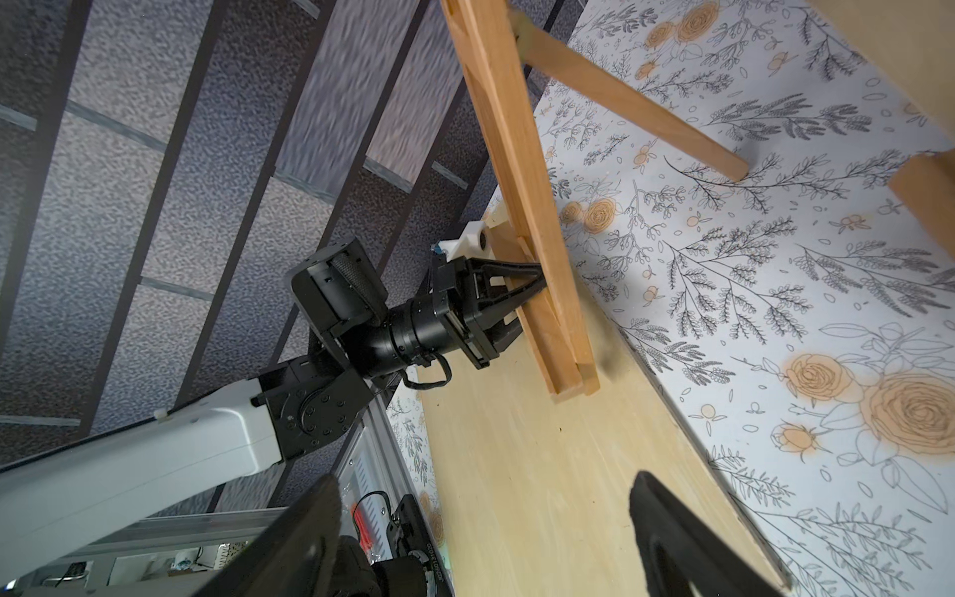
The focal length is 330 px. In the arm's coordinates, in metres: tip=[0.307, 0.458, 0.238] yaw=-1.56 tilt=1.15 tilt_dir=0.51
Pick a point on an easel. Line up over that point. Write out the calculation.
Easel: pixel (495, 36)
Going straight down, the gripper lands at: (715, 489)
Gap right in the image: about 0.027 m, ignoring height (the point only appears left of the landing spot because of the viewpoint)
Gap up in the image: about 0.150 m
Image right, in the arm's axes = (cos(yaw), sin(yaw)) = (cos(-1.56), sin(-1.56)) = (0.011, -1.000)
Image up, in the arm's axes = (-sin(yaw), cos(yaw)) = (1.000, 0.011)
Move = gap right * image right + gap up * image up = 0.027 * (0.011, -1.000) + 0.150 * (1.000, 0.011) = (0.150, -0.025) m
New position = tip + move = (0.307, 0.458) + (0.150, -0.025) = (0.457, 0.433) m
Length of the move = sqrt(0.150^2 + (-0.025)^2) = 0.152 m
Lined up to begin with (within 0.02 m)? 0.152 >= 0.02, so no
